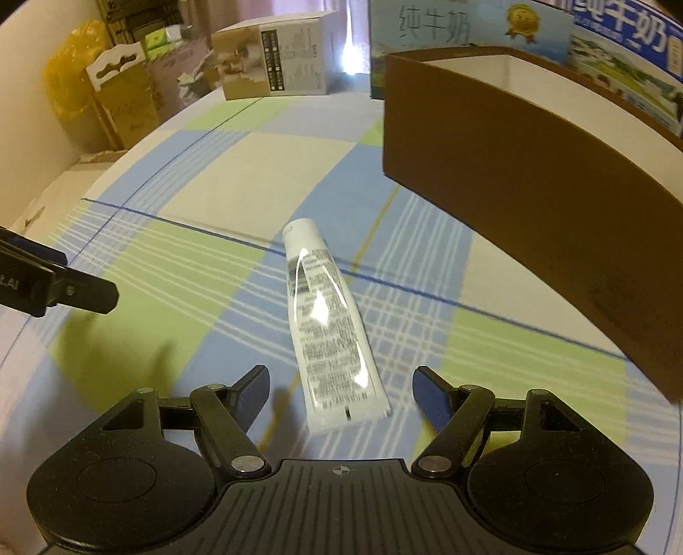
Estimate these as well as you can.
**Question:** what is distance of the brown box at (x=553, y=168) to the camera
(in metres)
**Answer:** 0.149 m.

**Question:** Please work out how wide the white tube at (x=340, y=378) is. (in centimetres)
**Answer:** 4.2 cm.

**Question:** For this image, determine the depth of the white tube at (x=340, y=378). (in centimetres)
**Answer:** 17.0 cm.

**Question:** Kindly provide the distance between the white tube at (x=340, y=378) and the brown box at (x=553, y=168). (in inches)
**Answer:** 7.0 in.

